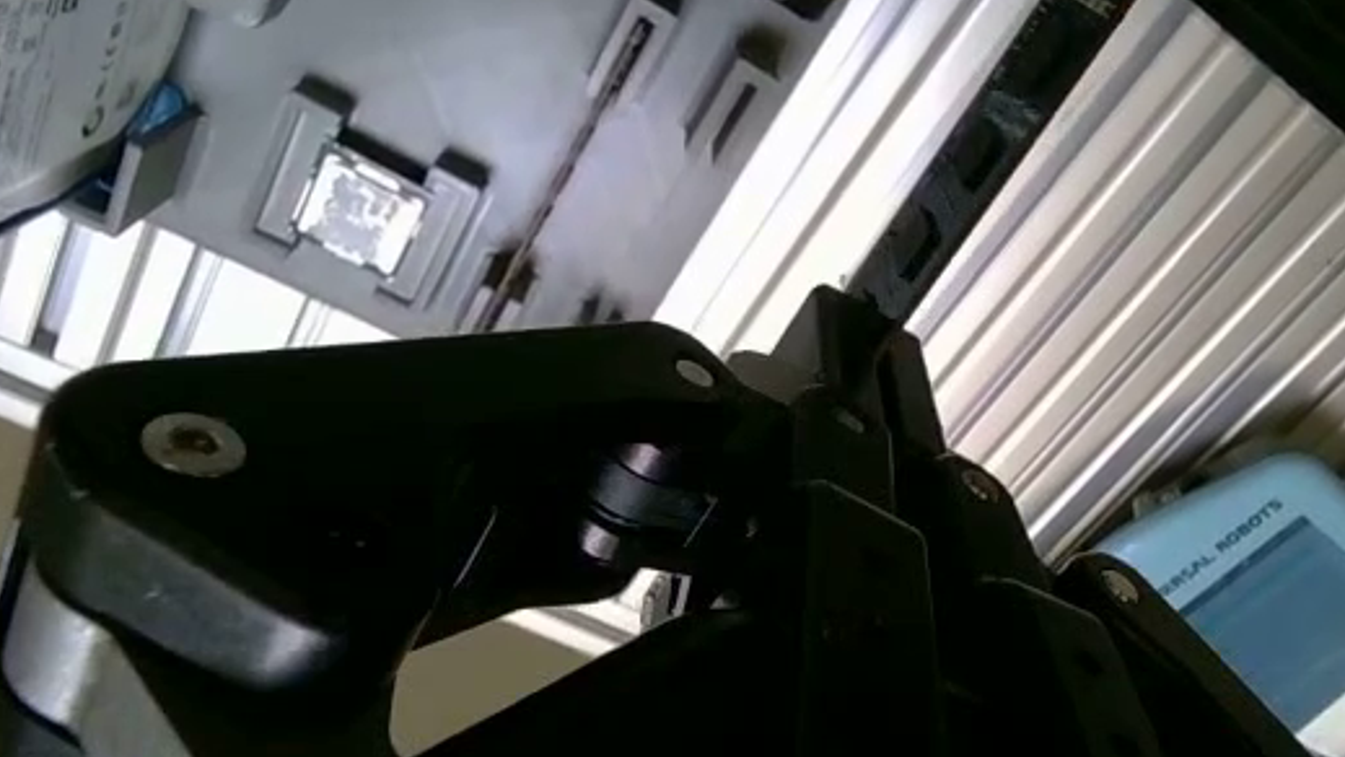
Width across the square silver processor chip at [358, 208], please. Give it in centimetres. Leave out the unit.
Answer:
3.5
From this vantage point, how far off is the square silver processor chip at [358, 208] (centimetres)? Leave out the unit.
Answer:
33.6
